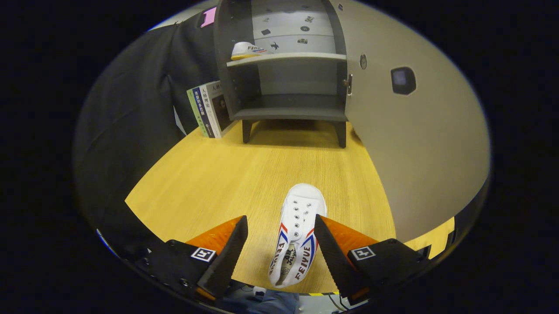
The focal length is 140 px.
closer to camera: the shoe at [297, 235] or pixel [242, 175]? shoe at [297, 235]
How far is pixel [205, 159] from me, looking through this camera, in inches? 16.5
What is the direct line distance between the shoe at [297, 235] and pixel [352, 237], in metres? 0.111
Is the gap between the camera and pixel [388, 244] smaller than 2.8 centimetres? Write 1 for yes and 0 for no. 0
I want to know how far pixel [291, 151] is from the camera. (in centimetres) 41.9
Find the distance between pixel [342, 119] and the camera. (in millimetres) 343
